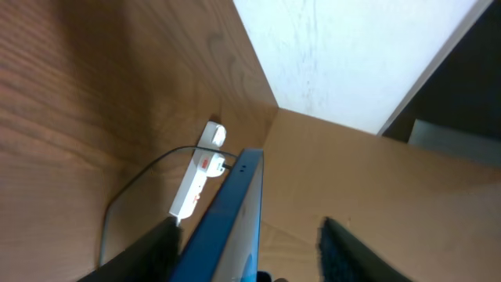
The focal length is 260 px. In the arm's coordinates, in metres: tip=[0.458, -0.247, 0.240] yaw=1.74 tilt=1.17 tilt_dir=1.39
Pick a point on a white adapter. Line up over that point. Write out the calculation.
White adapter: at (206, 168)
Going straight down, the gripper lands: left of the image
Gap right in the image ~ 0.208 m
Gap up in the image ~ -0.290 m
Image right, in the arm's axes = (cos(yaw), sin(yaw)) = (cos(1.74), sin(1.74)) = (-0.168, 0.986)
Image up, in the arm's axes = (-sin(yaw), cos(yaw)) = (-0.986, -0.168)
Move = gap right * image right + gap up * image up = 0.208 * (-0.168, 0.986) + (-0.290) * (-0.986, -0.168) = (0.251, 0.254) m
Target = tip + move = (0.458, -0.247) + (0.251, 0.254) = (0.709, 0.007) m
Distance to move = sqrt(0.251**2 + 0.254**2) = 0.357 m
Already lined up (within 0.02 m)? 0.357 >= 0.02, so no
